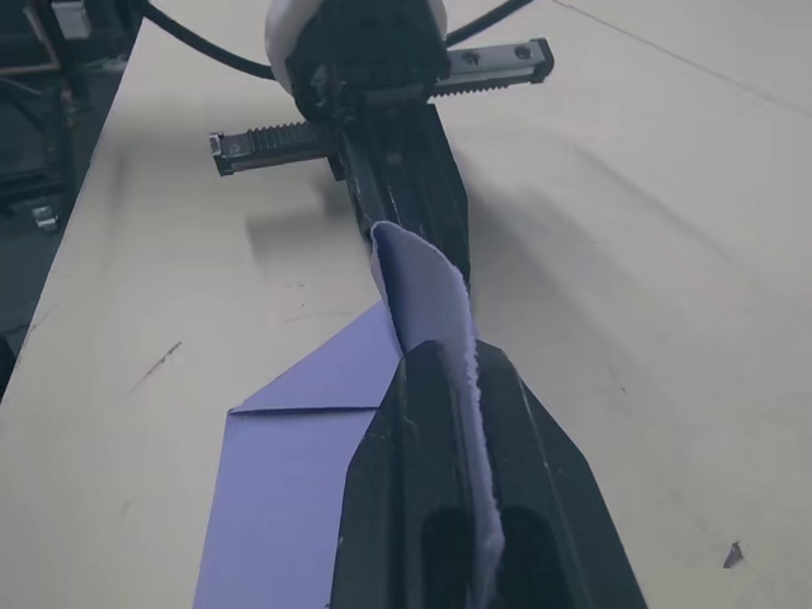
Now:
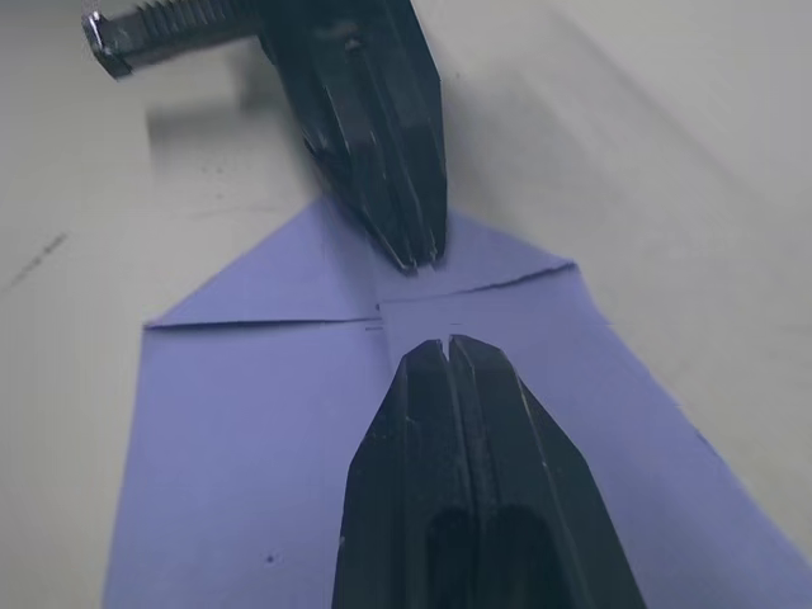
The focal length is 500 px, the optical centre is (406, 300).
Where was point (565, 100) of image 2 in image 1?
[583, 206]
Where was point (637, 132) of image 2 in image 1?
[651, 228]
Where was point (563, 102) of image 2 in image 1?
[582, 207]
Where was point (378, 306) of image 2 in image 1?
hidden
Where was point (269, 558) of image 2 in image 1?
out of view
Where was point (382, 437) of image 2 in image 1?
on the gripper
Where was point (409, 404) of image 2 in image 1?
on the gripper
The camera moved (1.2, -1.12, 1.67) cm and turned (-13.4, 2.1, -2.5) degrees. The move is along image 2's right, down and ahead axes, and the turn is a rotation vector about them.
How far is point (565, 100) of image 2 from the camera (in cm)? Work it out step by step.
Same point in image 1: (583, 206)
Lens distortion: small
Without the rotation = (583, 206) rotated by (13.4, -2.1, 2.5) degrees = (582, 87)
Disparity in x = 582 - 565 = 17 px
Pixels from centre = 582 - 406 = 176 px
Depth = (focal length * move right - pixels from centre * move ahead) / disparity = (500 * 1.2 - 176 * 1.67) / 17 = (600 - 293.92) / 17 = 306.08 / 17 = 18.0 cm
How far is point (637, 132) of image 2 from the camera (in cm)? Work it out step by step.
Same point in image 1: (651, 228)
Lens distortion: small
Without the rotation = (651, 228) rotated by (13.4, -2.1, 2.5) degrees = (648, 116)
Disparity in y = 116 - 132 = -16 px
Pixels from centre = 116 - 300 = -184 px
Depth = (focal length * move down - pixels from centre * move ahead) / disparity = (500 * (-1.12) - (-184) * 1.67) / (-16) = (-560 - (-307.28)) / (-16) = -252.72 / (-16) = 15.8 cm
